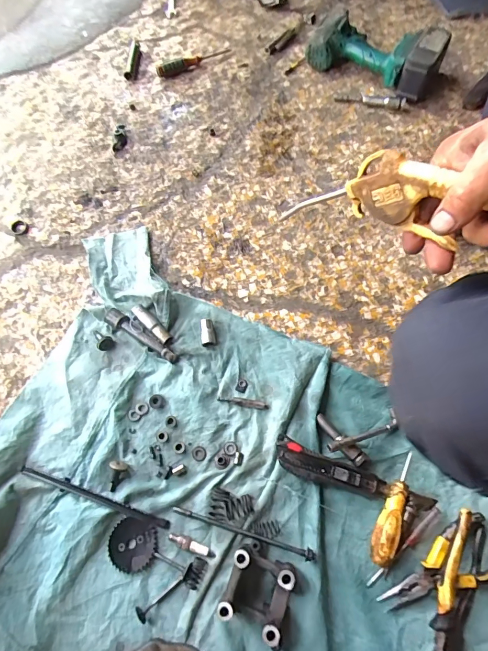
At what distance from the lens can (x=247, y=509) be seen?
468mm

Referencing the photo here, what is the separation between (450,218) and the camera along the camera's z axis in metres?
0.250

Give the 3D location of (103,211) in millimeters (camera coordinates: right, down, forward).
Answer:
(-251, -203, 658)

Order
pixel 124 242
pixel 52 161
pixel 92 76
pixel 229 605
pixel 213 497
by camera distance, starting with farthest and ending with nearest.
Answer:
pixel 92 76 > pixel 52 161 > pixel 124 242 > pixel 213 497 > pixel 229 605

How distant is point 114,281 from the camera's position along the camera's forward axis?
0.603 metres

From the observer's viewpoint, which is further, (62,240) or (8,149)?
(8,149)

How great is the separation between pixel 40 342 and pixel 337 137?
0.640 meters

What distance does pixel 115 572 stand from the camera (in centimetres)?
46.1

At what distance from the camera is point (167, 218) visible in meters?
0.645

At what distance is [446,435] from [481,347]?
0.205 ft

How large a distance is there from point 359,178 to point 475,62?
0.726 metres

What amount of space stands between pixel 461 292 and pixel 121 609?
513 mm

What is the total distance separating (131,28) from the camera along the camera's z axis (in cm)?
82.8

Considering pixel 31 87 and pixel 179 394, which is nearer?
pixel 179 394

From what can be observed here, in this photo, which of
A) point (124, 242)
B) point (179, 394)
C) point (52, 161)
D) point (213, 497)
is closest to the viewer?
point (213, 497)

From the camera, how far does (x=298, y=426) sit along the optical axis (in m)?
0.505

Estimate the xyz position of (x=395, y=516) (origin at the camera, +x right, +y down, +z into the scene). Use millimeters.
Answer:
(182, 229, 441)

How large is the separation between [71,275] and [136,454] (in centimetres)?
31.3

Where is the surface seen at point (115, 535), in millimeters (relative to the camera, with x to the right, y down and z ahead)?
(-165, 270, 473)

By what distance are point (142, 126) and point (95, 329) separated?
0.425 meters

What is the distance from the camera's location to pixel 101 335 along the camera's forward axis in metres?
0.565

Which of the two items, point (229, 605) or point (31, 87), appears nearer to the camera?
point (229, 605)

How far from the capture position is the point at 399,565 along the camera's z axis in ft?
1.458
